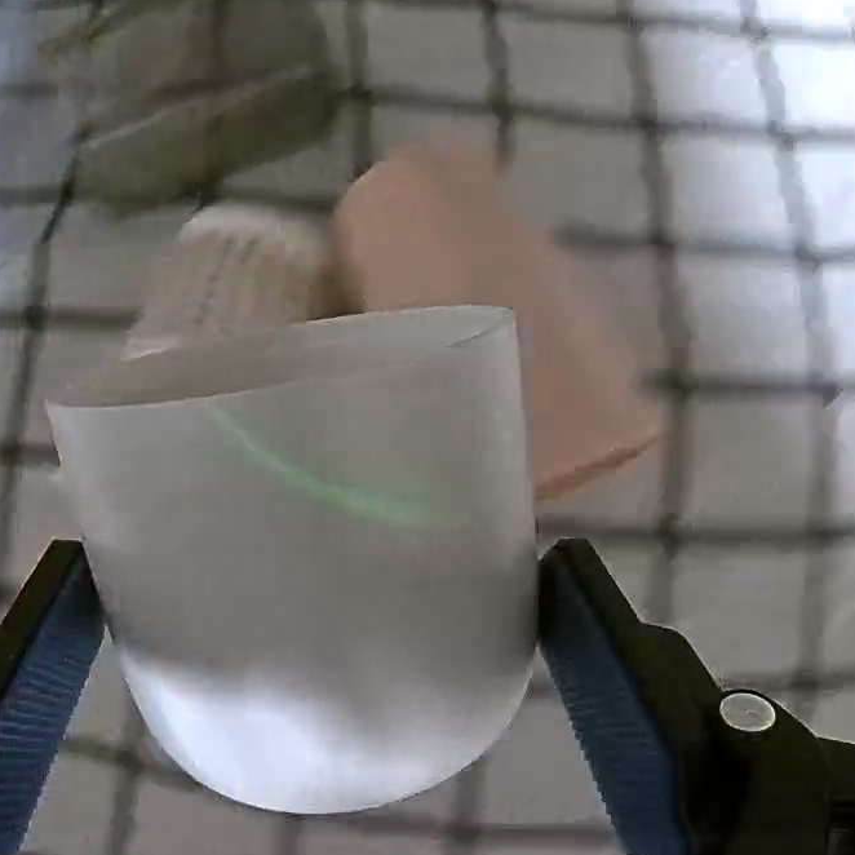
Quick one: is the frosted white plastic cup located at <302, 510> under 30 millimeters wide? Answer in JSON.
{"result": false}
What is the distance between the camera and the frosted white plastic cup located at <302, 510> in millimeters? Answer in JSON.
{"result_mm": 84}
